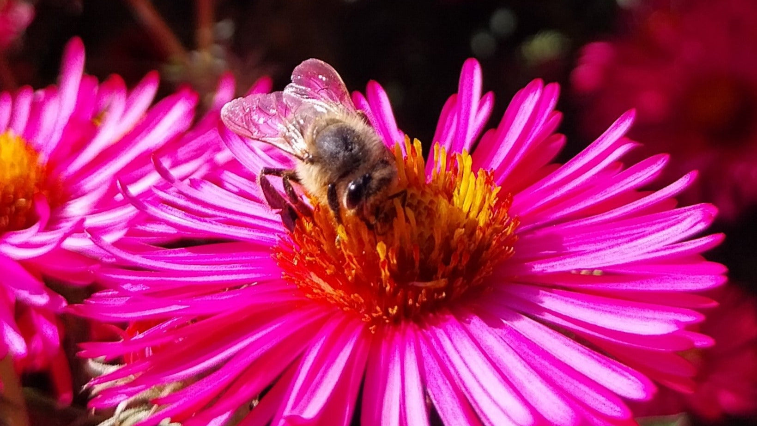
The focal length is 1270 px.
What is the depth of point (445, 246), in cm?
8.2
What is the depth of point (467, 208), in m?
0.08
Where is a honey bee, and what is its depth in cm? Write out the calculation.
Pixel: (318, 143)
Edges: (256, 94), (378, 204)
Apparent size = √((378 - 256)² + (204 - 94)²) = 164 px
Physical size ≈ 1.1 cm
Distance from the camera = focal length · physical size / apparent size = 1270 · 1.1 / 164 = 8.5 cm
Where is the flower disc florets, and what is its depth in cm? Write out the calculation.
Pixel: (405, 242)
Edges: (296, 283), (509, 203)
Apparent size = √((509 - 296)² + (283 - 203)²) = 228 px
Physical size ≈ 1.5 cm
Distance from the camera = focal length · physical size / apparent size = 1270 · 1.5 / 228 = 8.4 cm
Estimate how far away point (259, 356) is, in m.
0.07
